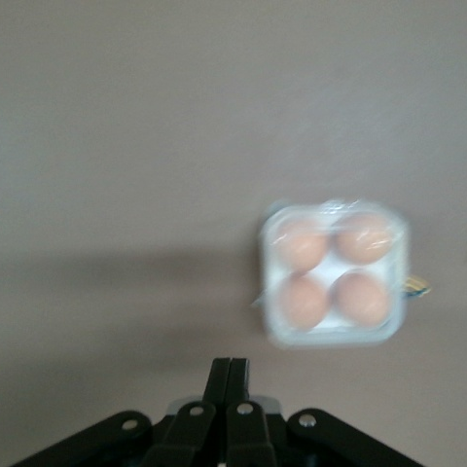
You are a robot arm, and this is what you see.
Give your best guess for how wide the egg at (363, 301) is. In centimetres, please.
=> 4.6 centimetres
